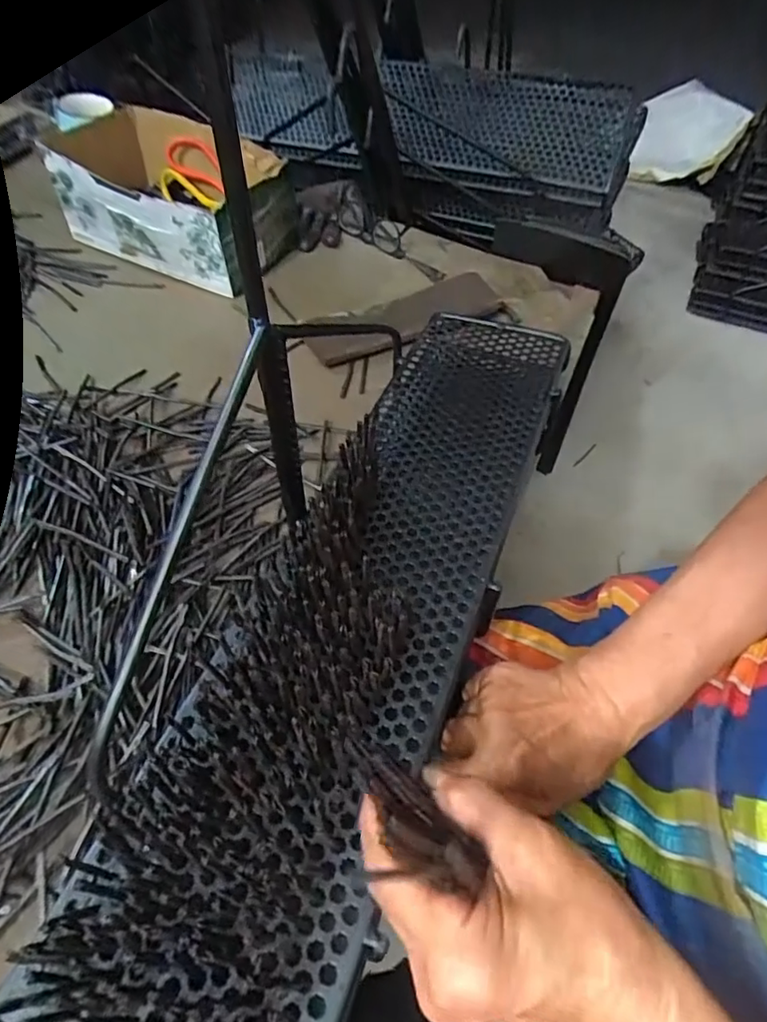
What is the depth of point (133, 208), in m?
0.715
